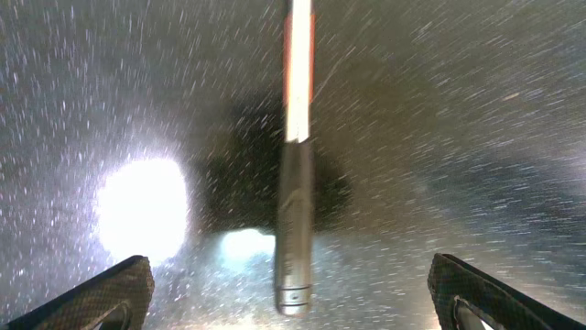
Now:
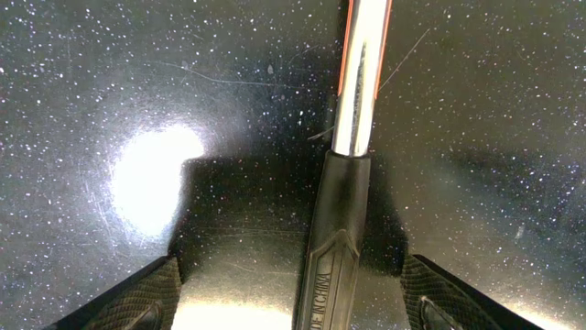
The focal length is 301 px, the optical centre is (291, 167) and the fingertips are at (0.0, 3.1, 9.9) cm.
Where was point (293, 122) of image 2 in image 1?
[263, 139]
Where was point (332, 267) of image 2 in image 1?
[294, 216]
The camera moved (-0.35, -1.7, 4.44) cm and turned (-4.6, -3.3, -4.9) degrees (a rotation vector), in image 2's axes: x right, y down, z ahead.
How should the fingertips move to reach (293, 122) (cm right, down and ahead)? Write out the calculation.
In image 1: (263, 139)
Lens distortion: small
Without the rotation = (263, 139) rotated by (4.6, 3.3, 4.9) degrees = (284, 113)
Shift in x = 284 - 293 = -9 px, too small to triangulate
Depth ≈ 8.6 cm
Right of the camera = (x - centre x) × depth / focal length = (293 - 291) × 8.6 / 301 = 0.1 cm
Down from the camera = (y - centre y) × depth / focal length = (122 - 167) × 8.6 / 301 = -1.3 cm
From the fingertips = (right, down, depth) - fingertips = (0.1, -1.3, 8.6) - (0.0, 3.1, 9.9) = (0.1, -4.4, -1.3) cm
If I closed now, would that point be between the fingertips? no
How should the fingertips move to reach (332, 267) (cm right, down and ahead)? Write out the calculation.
In image 1: (294, 216)
Lens distortion: small
Without the rotation = (294, 216) rotated by (4.6, 3.3, 4.9) degrees = (308, 192)
Shift in y = 192 - 267 = -75 px
Pixels from centre = 192 - 167 = 25 px
Depth = (focal length × move down - pixels from centre × move ahead) / shift = (301 × (-1.7) - 25 × 4.44) / (-75) = (-511.7 - 111) / (-75) = -622.7 / (-75) = 8.3 cm
Right of the camera = (x - centre x) × depth / focal length = (332 - 291) × 8.3 / 301 = 1.1 cm
Down from the camera = (y - centre y) × depth / focal length = (267 - 167) × 8.3 / 301 = 2.8 cm
From the fingertips = (right, down, depth) - fingertips = (1.1, 2.8, 8.3) - (0.0, 3.1, 9.9) = (1.1, -0.3, -1.6) cm
If I closed now, would that point be between the fingertips? maybe
